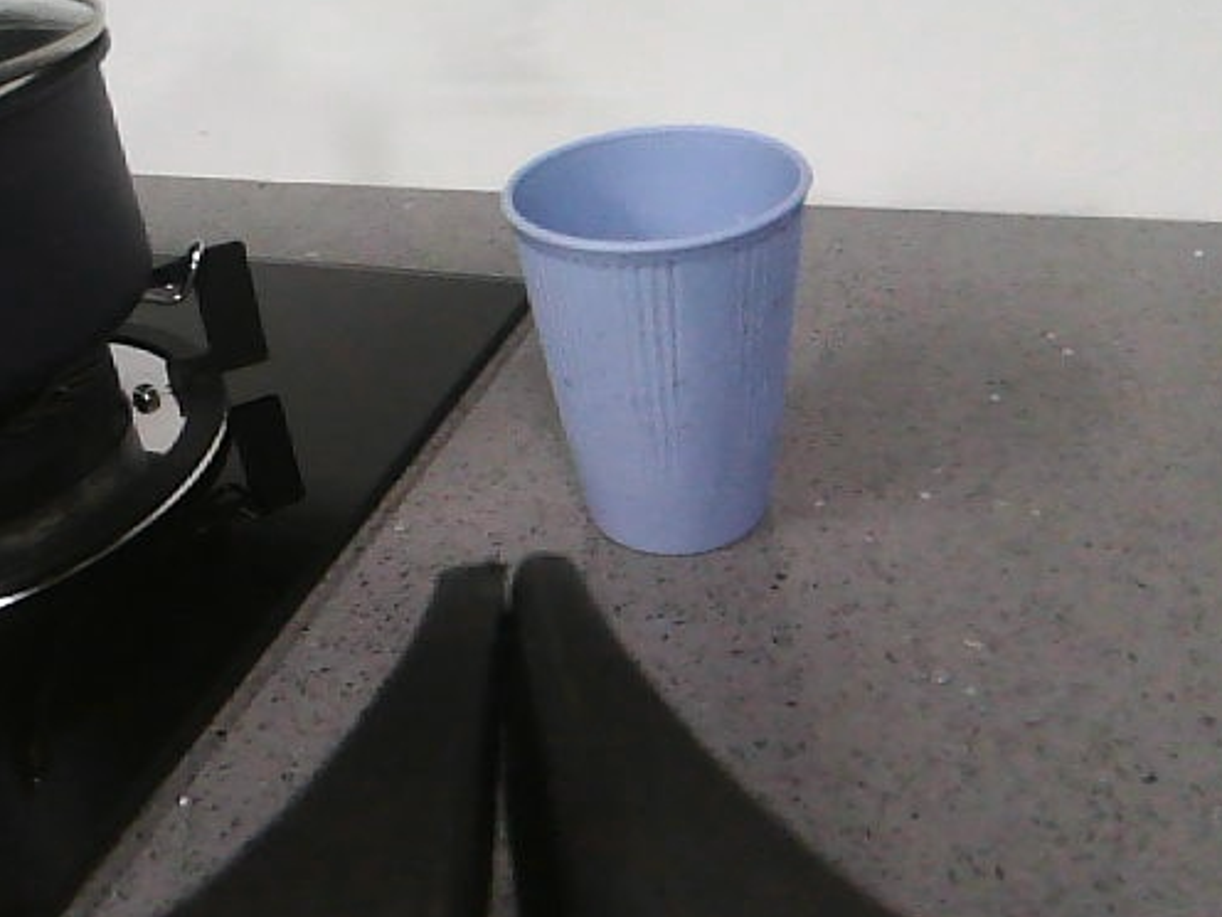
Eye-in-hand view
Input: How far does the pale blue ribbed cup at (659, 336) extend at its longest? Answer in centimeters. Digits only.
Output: 12.3
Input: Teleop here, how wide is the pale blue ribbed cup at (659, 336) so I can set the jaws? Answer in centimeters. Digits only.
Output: 6.8
